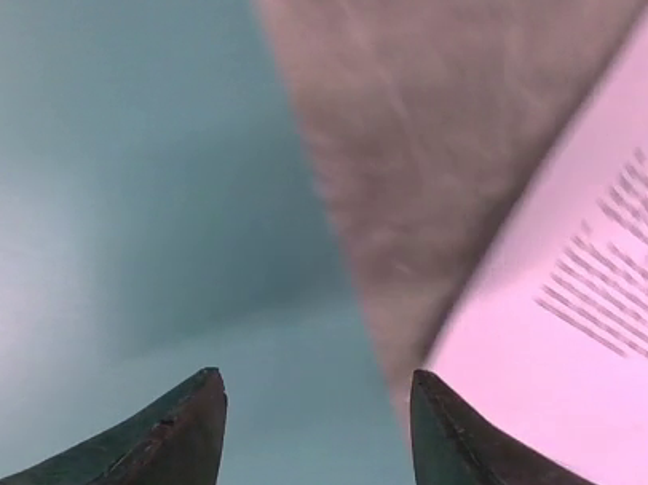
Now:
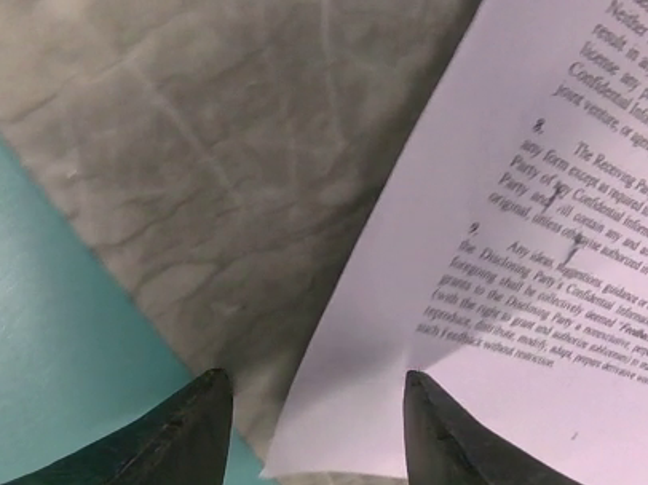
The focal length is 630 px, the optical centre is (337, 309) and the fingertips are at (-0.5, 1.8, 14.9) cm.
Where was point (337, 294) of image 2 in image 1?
[479, 269]
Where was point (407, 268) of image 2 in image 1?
[533, 251]
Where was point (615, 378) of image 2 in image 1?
out of view
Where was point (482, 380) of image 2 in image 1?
[572, 359]
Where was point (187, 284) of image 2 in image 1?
[380, 242]
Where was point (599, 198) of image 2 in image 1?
out of view
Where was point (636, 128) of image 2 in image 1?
out of view
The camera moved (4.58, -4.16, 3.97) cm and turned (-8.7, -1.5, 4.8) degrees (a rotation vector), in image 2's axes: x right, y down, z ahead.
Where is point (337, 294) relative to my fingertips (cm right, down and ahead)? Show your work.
Same point in image 1: (479, 269)
Lens distortion: small
Corrected for the turn = (479, 269) rotated by (8.7, 1.5, -4.8) degrees = (492, 158)
Shift in x = 492 - 337 = 155 px
Pixels from centre = 492 - 337 = 155 px
Depth = (focal length * move right - pixels from centre * move ahead) / shift = (630 * 4.58 - 155 * 3.97) / 155 = (2885.4 - 615.35) / 155 = 2270.05 / 155 = 14.6 cm
Right of the camera = (x - centre x) * depth / focal length = (337 - 337) * 14.6 / 630 = 0.0 cm
Down from the camera = (y - centre y) * depth / focal length = (294 - 309) * 14.6 / 630 = -0.3 cm
Offset = (right, down, depth) - fingertips = (0.0, -0.3, 14.6) - (-0.5, 1.8, 14.9) = (0.5, -2.1, -0.3) cm
Would closing now pinch that exact spot? no
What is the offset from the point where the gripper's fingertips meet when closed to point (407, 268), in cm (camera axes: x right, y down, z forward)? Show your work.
Same point in image 1: (533, 251)
Lens distortion: small
Corrected for the turn = (533, 251) rotated by (8.7, 1.5, -4.8) degrees = (547, 134)
Shift in x = 547 - 407 = 140 px
Pixels from centre = 547 - 337 = 210 px
Depth = (focal length * move right - pixels from centre * move ahead) / shift = (630 * 4.58 - 210 * 3.97) / 140 = (2885.4 - 833.7) / 140 = 2051.7 / 140 = 14.7 cm
Right of the camera = (x - centre x) * depth / focal length = (407 - 337) * 14.7 / 630 = 1.6 cm
Down from the camera = (y - centre y) * depth / focal length = (268 - 309) * 14.7 / 630 = -1.0 cm
Offset = (right, down, depth) - fingertips = (1.6, -1.0, 14.7) - (-0.5, 1.8, 14.9) = (2.1, -2.8, -0.2) cm
Would closing now pinch that exact spot? no
